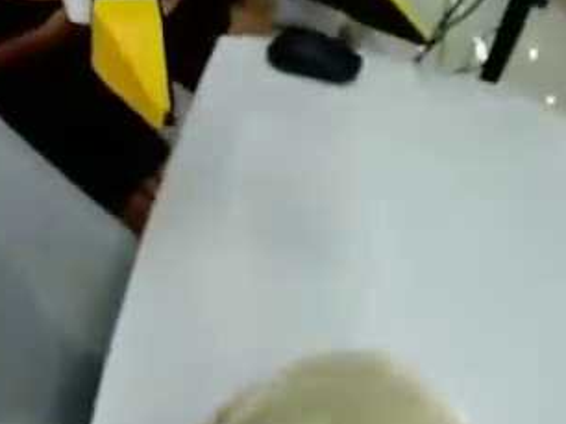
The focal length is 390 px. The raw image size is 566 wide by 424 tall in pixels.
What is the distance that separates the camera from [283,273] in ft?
0.865

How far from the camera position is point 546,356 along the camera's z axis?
241 millimetres

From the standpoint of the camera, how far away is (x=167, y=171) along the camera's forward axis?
310 mm

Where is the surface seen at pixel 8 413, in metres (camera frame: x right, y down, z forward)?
(-0.160, 0.111, 0.165)

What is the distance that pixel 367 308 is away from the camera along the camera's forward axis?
0.253 meters

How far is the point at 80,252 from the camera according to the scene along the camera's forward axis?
22.8 cm

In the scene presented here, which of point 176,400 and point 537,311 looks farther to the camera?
point 537,311

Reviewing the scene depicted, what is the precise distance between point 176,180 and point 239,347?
144 millimetres

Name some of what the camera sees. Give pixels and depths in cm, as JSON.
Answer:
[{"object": "table", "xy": [509, 215], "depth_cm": 31.4}]

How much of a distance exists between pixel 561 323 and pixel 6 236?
0.401m

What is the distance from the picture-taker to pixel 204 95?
1.207ft

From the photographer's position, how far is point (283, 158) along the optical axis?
12.75 inches

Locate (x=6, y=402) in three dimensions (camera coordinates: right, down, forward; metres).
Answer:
(-0.160, 0.103, 0.165)

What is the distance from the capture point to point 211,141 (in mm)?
331

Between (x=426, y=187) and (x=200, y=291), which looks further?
(x=426, y=187)

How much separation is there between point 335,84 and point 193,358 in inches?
11.82

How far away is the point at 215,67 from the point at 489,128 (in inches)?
11.68

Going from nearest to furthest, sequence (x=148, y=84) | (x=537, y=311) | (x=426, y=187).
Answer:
(x=148, y=84) < (x=537, y=311) < (x=426, y=187)
